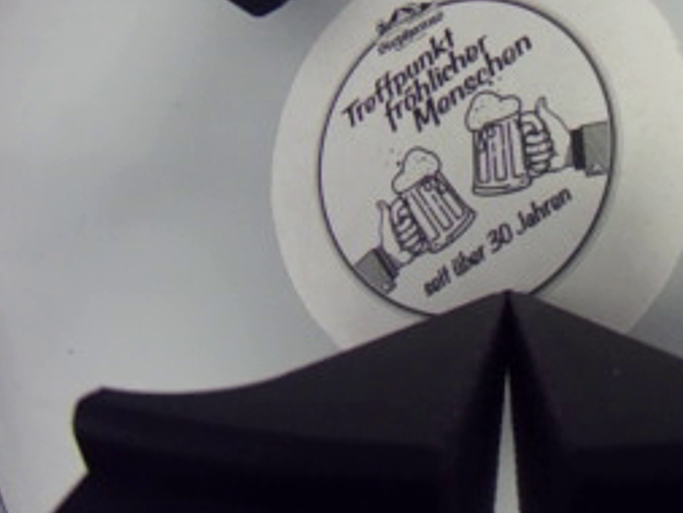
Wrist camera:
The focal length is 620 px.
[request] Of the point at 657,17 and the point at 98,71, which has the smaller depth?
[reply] the point at 657,17
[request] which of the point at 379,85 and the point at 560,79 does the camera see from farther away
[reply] the point at 379,85
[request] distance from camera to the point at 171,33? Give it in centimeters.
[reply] 19.1 centimetres
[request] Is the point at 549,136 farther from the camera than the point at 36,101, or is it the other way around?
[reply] the point at 36,101
